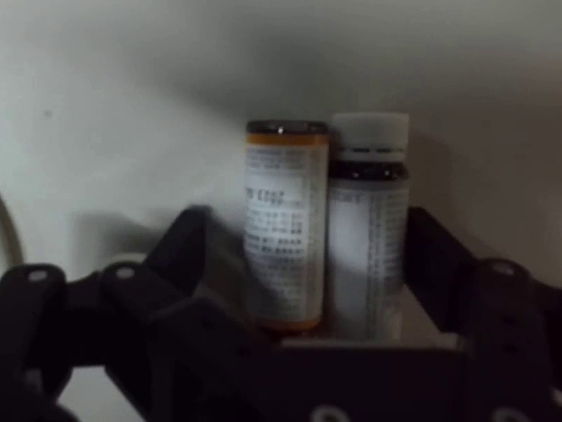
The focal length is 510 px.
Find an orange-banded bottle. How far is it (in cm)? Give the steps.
Position in the image: (287, 144)
Endpoints: (245, 227), (325, 228)
Apparent size = √((325 − 245)² + (228 − 227)²) = 80 px
Actual size ≈ 2.2 cm
Depth = focal length × actual size / apparent size = 510 × 2.2 / 80 = 14.0 cm
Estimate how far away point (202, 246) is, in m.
0.157
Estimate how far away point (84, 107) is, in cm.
15.1
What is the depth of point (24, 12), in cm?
14.5
